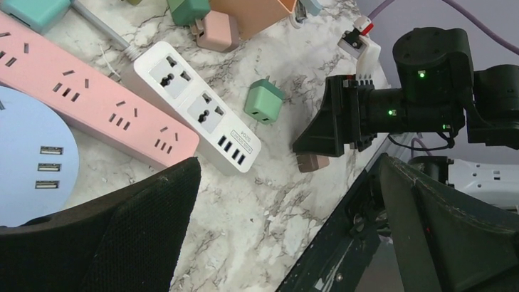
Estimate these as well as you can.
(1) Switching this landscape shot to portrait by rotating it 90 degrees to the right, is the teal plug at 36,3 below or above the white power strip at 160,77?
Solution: Above.
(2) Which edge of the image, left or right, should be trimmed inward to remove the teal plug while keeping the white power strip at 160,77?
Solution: Left.
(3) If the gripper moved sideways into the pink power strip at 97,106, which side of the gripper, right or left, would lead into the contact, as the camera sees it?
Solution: Left.
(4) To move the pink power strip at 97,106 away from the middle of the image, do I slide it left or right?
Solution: Left.
